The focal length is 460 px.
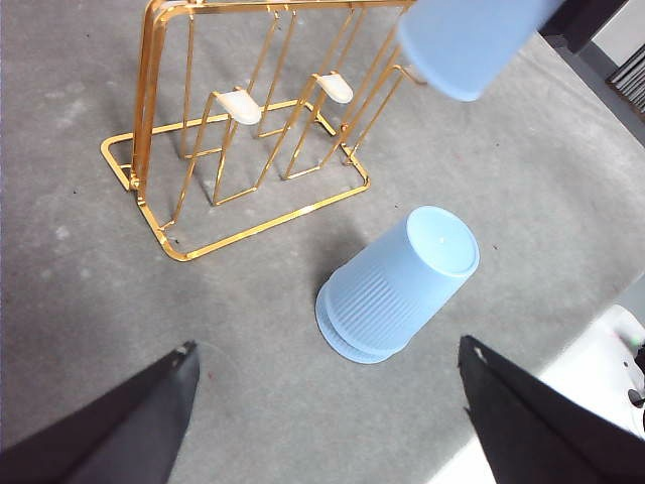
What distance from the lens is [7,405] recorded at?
270 mm

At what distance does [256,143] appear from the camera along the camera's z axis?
1.513 ft

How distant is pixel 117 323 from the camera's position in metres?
0.320

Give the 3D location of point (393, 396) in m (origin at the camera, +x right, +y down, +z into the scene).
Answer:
(0.052, 0.126, 0.376)

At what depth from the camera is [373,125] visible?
554mm

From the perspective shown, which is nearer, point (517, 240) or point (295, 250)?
point (295, 250)

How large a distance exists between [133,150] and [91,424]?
0.288m

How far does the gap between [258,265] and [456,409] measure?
0.687 feet

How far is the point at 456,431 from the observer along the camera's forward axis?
0.384 meters

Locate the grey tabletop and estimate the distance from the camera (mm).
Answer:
(81, 291), 321 mm

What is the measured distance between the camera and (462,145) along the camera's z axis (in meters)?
0.609

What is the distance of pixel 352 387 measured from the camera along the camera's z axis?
366 mm

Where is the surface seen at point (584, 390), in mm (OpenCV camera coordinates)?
(257, 150, 466)

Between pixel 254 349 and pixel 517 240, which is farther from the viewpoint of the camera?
pixel 517 240

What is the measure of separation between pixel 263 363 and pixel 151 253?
12.1cm

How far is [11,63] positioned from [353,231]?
336 mm

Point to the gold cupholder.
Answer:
[242, 130]

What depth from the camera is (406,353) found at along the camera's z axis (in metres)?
0.404

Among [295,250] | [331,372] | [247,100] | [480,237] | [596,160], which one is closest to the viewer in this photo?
[247,100]
